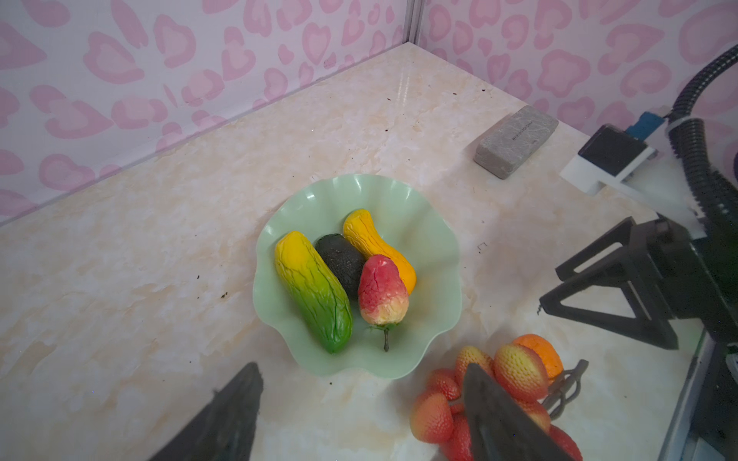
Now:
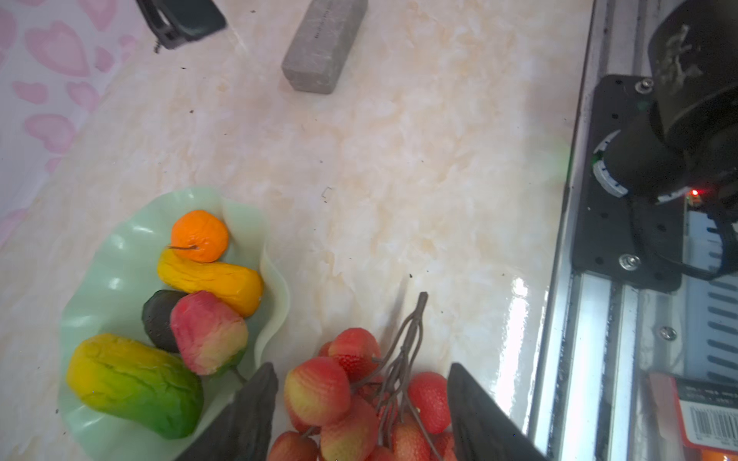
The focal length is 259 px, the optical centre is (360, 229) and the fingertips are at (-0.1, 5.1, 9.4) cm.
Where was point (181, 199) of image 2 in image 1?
[395, 187]
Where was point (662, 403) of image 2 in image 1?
out of view
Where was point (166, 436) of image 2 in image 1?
[318, 341]
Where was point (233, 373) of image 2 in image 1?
[383, 335]
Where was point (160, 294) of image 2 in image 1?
[342, 237]
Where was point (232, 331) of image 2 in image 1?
[406, 305]
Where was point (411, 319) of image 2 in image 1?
[569, 374]
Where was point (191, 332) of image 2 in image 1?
[385, 283]
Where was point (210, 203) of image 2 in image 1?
[409, 202]
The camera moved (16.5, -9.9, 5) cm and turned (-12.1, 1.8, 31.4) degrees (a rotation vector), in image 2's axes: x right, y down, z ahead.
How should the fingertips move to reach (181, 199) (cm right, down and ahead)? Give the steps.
Same point in image 1: (395, 187)
Lens distortion: small
With the camera's turn undone = (395, 187) rotated by (12.1, -1.8, -31.4) degrees = (345, 120)
Parallax in x = 345 - 181 = 164 px
Pixels from centre = 345 - 360 = -15 px
Depth = (focal length * move right - pixels from centre * move ahead) / parallax = (259 * 16.5 - (-15) * 5) / 164 = (4273.5 - (-75)) / 164 = 4348.5 / 164 = 26.5 cm
Right of the camera ≈ -18.3 cm
Down from the camera ≈ -2.9 cm
From the fingertips = (right, down, depth) - fingertips = (-18.3, -2.9, 26.5) - (-0.1, 5.1, 9.4) = (-18.2, -8.0, 17.1) cm
If I closed now, would that point be between the fingertips? no
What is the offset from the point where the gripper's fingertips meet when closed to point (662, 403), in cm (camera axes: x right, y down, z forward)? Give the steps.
Same point in image 1: out of view, so can't triangulate
Depth ≈ 18.6 cm
Right of the camera ≈ 21.8 cm
Down from the camera ≈ 11.7 cm
From the fingertips = (right, down, depth) - fingertips = (21.8, 11.7, 18.6) - (-0.1, 5.1, 9.4) = (21.9, 6.6, 9.2) cm
If I closed now, would that point be between the fingertips? no
